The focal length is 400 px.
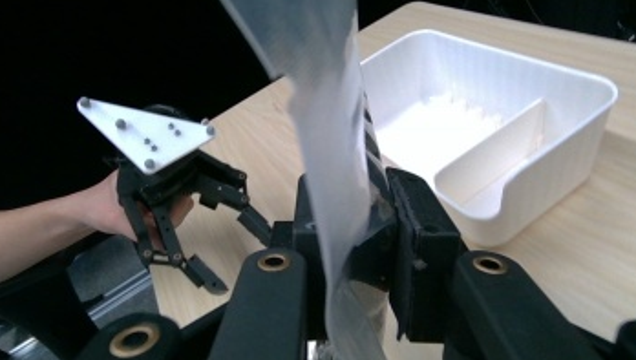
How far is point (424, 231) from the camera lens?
0.07 meters

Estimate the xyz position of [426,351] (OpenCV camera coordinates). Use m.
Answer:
(0.080, 0.125, 0.292)

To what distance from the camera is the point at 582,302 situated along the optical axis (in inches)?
11.02

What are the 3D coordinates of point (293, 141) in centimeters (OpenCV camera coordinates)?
(-3.4, -5.3, 54.4)

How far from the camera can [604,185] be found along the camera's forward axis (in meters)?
0.34

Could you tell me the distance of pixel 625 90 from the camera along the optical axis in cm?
40.7

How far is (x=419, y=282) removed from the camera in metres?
0.08

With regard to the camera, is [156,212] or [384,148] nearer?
[156,212]

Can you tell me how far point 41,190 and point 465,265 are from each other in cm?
126.9

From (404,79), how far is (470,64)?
0.286 feet

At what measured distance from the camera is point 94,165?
1.11 meters

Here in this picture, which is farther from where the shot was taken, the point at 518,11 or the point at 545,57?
the point at 518,11

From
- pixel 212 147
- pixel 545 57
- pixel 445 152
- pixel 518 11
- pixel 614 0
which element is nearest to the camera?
pixel 445 152

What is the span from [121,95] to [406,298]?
3.833ft

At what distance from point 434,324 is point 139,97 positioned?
3.862ft

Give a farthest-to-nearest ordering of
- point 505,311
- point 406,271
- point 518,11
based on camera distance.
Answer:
point 518,11 > point 406,271 > point 505,311

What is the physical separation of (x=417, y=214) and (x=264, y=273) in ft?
0.11

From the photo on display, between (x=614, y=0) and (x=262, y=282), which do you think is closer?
(x=262, y=282)

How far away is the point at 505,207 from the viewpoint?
28.8 centimetres

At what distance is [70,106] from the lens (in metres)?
1.02

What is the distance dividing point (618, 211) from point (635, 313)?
0.09 m

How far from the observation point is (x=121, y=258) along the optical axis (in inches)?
58.75

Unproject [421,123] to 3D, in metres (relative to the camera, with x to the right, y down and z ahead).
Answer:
(0.124, -0.068, 0.475)
